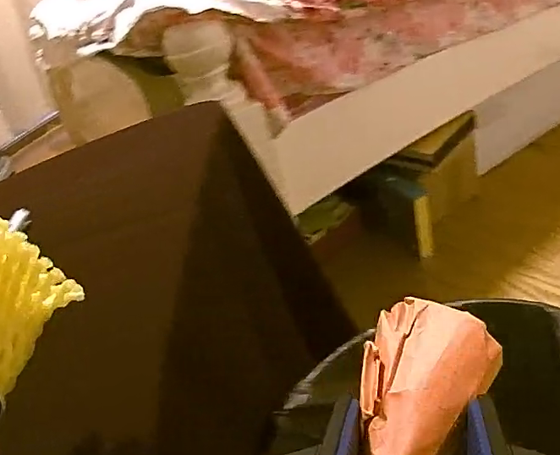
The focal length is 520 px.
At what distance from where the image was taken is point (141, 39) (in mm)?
715

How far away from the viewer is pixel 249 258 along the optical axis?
1.312 ft

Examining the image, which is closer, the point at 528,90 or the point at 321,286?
the point at 321,286

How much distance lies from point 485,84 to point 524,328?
881 millimetres

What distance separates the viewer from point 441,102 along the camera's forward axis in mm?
1008

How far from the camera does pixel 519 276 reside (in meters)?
0.95

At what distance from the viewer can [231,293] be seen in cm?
33.3

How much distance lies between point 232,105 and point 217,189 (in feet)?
1.23

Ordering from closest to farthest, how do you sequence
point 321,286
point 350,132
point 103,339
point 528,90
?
point 103,339
point 321,286
point 350,132
point 528,90

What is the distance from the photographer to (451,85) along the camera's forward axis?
100.4 cm

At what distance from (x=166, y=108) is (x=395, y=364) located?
91.5cm

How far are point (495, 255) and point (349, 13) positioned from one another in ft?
1.92

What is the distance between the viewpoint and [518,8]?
1019mm

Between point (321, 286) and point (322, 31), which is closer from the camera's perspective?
point (321, 286)

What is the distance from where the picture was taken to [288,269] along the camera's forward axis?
0.51 metres

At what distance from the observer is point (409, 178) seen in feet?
3.42

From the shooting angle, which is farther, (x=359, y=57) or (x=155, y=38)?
(x=359, y=57)

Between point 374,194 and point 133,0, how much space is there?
638 millimetres

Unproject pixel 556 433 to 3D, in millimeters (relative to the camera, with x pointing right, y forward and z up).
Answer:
(181, 295, -139)

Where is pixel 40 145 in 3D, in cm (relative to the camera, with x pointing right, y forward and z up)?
(-133.2, 262.2, 46.0)

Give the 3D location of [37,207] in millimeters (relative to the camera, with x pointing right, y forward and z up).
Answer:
(-209, 411, 21)

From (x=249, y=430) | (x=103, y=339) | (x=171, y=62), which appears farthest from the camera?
(x=171, y=62)

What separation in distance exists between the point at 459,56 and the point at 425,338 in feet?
3.25
